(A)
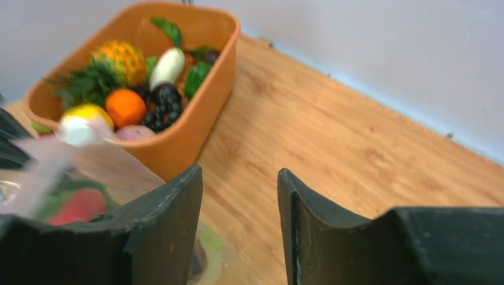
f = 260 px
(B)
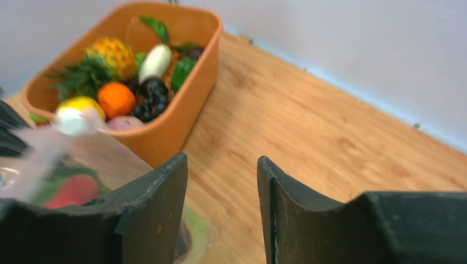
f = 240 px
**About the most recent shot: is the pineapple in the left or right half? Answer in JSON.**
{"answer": "left"}

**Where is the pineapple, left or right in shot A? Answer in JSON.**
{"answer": "left"}

